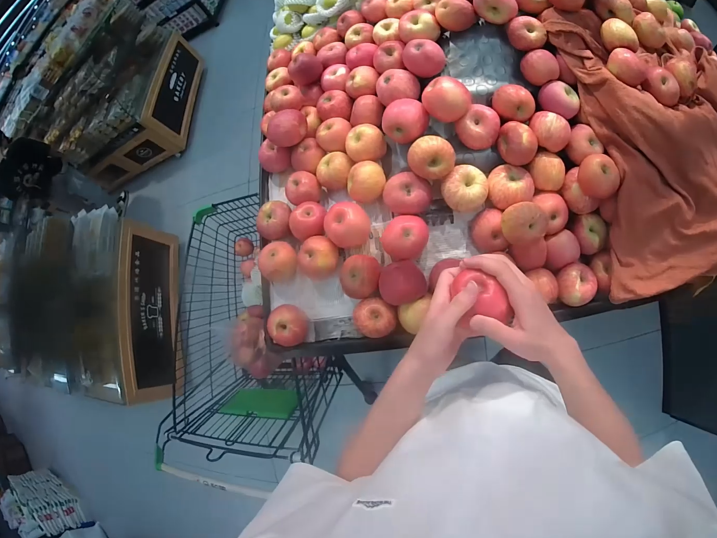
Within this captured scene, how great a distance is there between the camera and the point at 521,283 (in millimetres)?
329

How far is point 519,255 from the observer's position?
0.507 m

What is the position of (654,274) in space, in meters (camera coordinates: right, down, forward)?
(0.530, 0.005, 0.392)

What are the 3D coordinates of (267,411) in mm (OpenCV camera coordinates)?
(-277, 420, 858)

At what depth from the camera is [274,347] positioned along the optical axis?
1.976 ft

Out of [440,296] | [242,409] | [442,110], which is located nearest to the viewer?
[440,296]

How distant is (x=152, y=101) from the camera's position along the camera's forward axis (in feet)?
4.845

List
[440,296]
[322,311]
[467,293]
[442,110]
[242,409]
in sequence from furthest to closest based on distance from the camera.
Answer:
[242,409] > [322,311] > [442,110] > [440,296] > [467,293]

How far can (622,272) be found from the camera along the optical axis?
0.412 metres

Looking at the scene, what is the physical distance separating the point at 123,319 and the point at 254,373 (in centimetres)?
83.5

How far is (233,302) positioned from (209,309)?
13.5 cm

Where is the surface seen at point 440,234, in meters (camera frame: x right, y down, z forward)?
(0.147, -0.063, 0.563)

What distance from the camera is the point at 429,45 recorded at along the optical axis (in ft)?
1.497

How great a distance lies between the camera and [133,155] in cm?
164.9

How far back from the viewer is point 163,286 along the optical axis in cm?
154.3

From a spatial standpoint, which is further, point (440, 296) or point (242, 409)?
point (242, 409)

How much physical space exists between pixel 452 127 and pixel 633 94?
343mm

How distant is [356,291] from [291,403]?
1.832 feet

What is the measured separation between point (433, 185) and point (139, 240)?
5.101 feet

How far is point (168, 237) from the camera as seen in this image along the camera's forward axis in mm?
1642

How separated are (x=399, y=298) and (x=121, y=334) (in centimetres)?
143.7

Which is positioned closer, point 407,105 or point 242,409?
point 407,105
